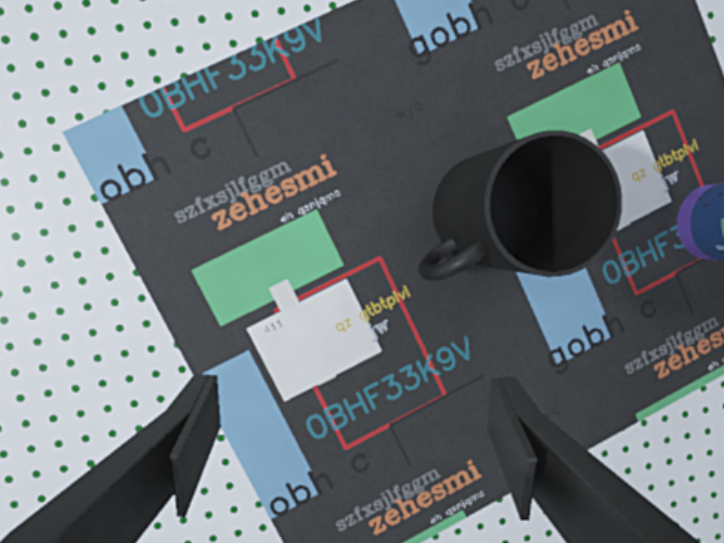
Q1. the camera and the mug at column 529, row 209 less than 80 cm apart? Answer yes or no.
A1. Yes

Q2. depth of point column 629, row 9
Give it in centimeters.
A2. 45.2 cm or so.

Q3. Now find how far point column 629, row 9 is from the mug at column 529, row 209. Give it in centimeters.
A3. Somewhere around 17.1 cm.

